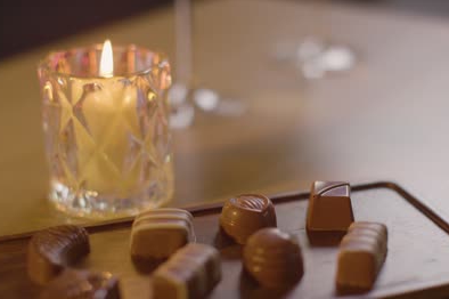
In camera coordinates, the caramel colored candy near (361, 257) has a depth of 50.8 centimeters.
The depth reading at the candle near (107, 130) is 60.8 centimeters.
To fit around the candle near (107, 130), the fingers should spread 6.6 centimeters.
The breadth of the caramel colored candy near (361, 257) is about 2.0 centimeters.
